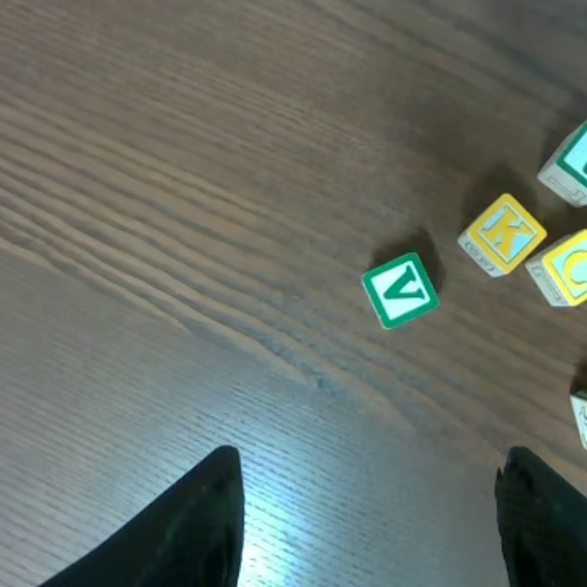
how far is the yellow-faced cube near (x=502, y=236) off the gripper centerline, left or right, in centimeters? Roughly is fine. Right by 7 centimetres.
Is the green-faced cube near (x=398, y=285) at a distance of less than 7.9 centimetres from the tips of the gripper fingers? No.
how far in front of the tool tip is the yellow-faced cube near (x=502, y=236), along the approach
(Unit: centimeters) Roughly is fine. 18 centimetres.
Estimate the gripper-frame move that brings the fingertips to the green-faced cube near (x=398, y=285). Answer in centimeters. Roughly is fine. Right by 2 centimetres / down by 5 centimetres / forward by 17 centimetres.
